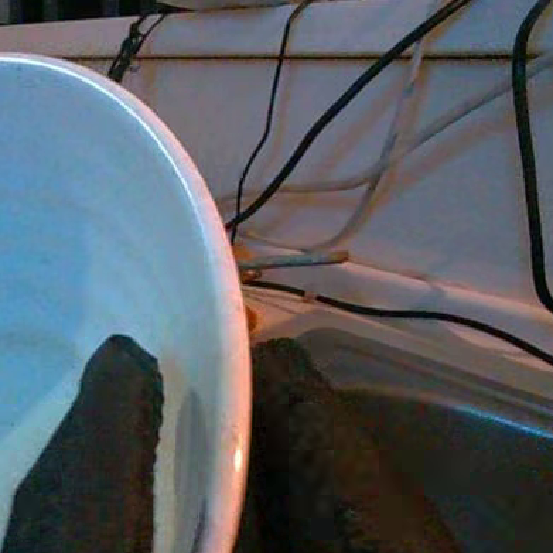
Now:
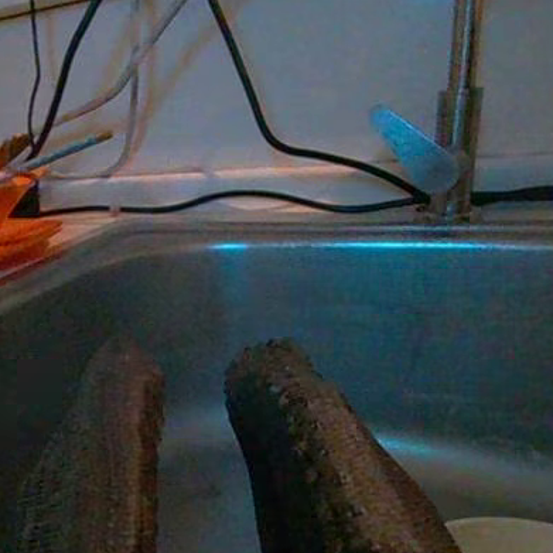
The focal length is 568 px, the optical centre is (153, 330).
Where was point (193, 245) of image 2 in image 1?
[401, 387]
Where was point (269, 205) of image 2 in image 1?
[500, 347]
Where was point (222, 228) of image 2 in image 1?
[442, 373]
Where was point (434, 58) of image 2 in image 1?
out of view
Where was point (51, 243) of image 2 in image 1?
hidden
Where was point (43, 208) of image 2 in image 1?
hidden
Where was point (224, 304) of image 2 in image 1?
[421, 466]
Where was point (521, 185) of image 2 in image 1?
out of view
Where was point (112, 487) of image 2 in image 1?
on the gripper
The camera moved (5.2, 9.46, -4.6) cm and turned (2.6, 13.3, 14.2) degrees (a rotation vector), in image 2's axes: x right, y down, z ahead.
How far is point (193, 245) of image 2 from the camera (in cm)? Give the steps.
Same point in image 1: (401, 387)
Lens distortion: small
With the camera's turn undone = (401, 387) rotated by (-2.6, -13.3, -14.2) degrees = (267, 365)
Parallax in y = 365 − 245 = 120 px
Pixels from centre = 365 − 330 = 35 px
Depth = (focal length × move down − pixels from centre × move ahead) ÷ parallax = (568 × 9.46 − 35 × (-4.6)) ÷ 120 = (5373.28 − (-161)) ÷ 120 = 5534.28 ÷ 120 = 46.1 cm
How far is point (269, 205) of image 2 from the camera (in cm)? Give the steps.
Same point in image 1: (500, 347)
Lens distortion: small
With the camera's turn undone = (500, 347) rotated by (-2.6, -13.3, -14.2) degrees = (337, 308)
Parallax in y = 308 − 205 = 103 px
Pixels from centre = 308 − 330 = -22 px
Depth = (focal length × move down − pixels from centre × move ahead) ÷ parallax = (568 × 9.46 − (-22) × (-4.6)) ÷ 103 = (5373.28 − 101.2) ÷ 103 = 5272.08 ÷ 103 = 51.2 cm
